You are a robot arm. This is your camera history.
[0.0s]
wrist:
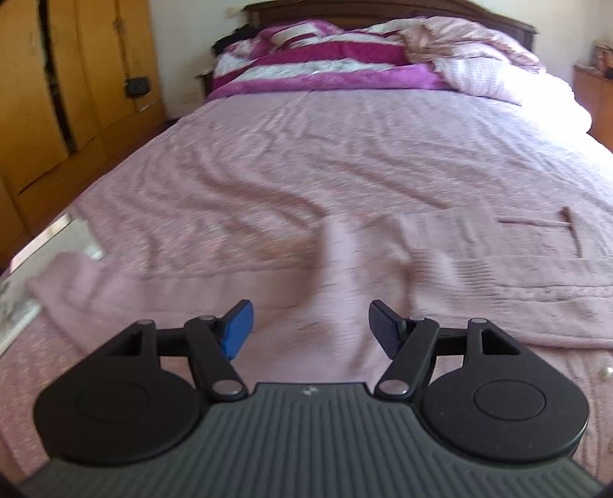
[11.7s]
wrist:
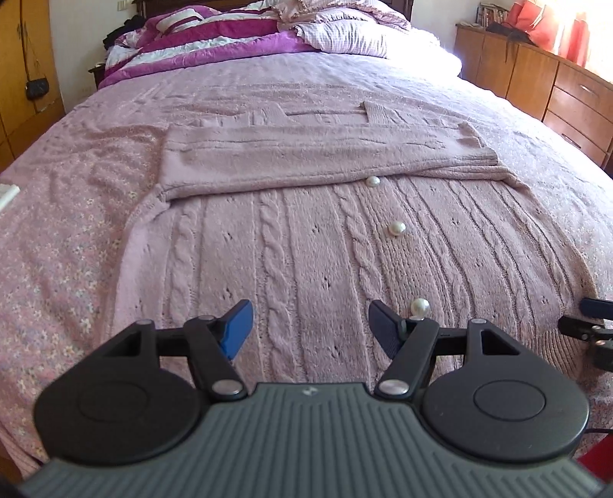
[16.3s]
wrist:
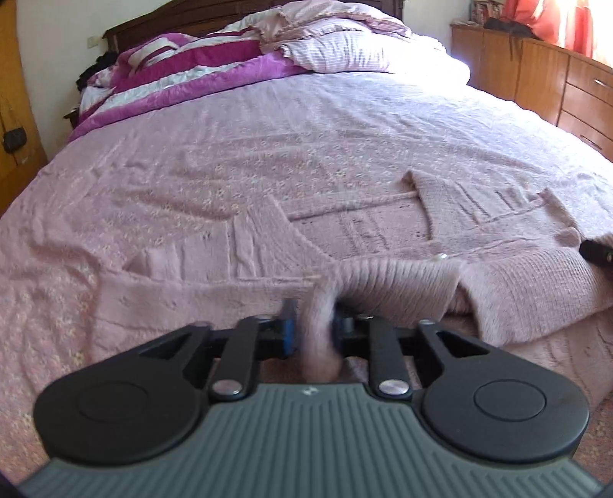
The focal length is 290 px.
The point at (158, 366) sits 62 millimetres from the camera.
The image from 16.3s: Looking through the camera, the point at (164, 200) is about 324 millimetres away.
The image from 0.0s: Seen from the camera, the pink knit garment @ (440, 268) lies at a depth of 233 millimetres.
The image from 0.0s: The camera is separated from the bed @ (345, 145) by 514 millimetres.
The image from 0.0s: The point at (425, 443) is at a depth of 41 millimetres.
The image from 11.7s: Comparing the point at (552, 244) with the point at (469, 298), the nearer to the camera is the point at (469, 298).
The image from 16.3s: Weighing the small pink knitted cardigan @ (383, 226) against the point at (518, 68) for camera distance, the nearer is the small pink knitted cardigan @ (383, 226).
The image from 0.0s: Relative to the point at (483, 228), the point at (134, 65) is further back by 1415 millimetres.
